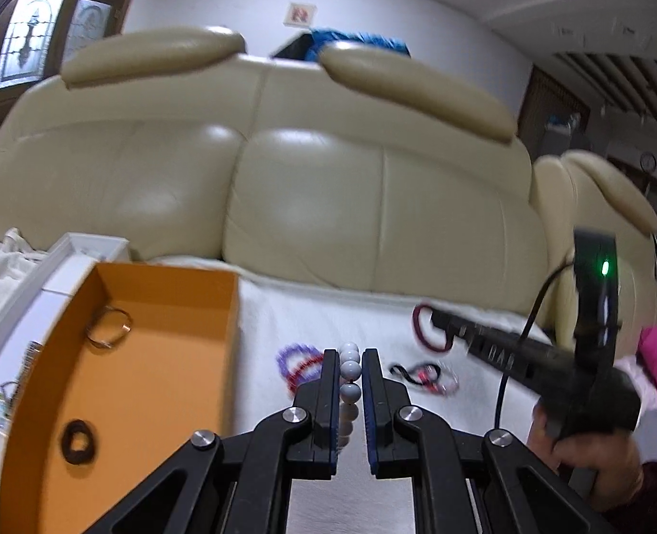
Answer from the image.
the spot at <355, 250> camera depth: 0.45m
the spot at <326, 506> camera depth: 0.18m
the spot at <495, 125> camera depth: 0.57m
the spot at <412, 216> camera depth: 0.47m
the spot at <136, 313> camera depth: 0.30m
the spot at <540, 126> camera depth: 3.30m
